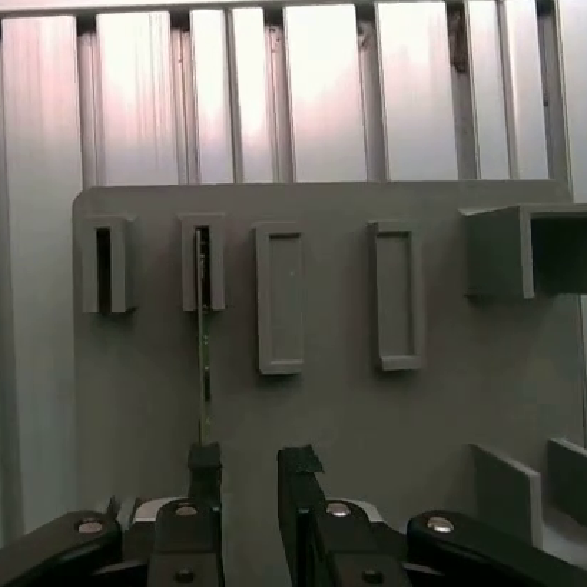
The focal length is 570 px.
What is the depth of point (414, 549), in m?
0.10
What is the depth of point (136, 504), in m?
0.22
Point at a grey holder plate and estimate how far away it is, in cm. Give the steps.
Pixel: (354, 350)
Endpoints: (78, 388), (583, 379)
Span in the image = sqrt((583 - 78)^2 + (388 - 379)^2) = 505 px
Actual span ≈ 20.7 cm
Depth = focal length * actual span / span in the image = 570 * 20.7 / 505 = 23.4 cm
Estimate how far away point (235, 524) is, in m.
0.23
